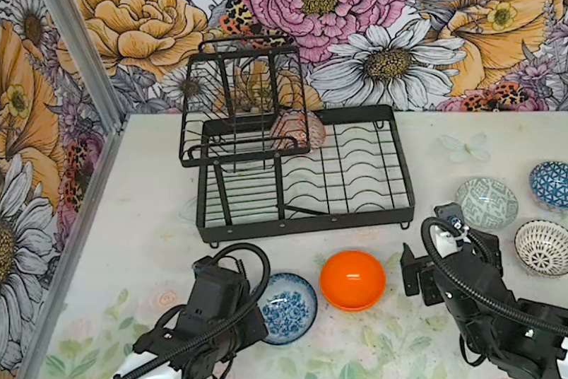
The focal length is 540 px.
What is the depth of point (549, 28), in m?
1.103
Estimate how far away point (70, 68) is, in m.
1.096
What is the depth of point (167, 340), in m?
0.626
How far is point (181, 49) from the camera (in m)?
1.143
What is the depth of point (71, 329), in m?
0.920
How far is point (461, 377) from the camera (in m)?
0.865
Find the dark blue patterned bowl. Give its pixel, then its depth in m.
(560, 185), 1.090 m
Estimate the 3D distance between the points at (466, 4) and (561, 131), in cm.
38.9
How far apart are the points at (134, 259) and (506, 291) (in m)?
0.707
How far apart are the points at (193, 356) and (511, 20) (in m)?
0.860
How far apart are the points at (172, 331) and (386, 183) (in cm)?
55.1
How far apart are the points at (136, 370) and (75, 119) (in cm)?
72.7
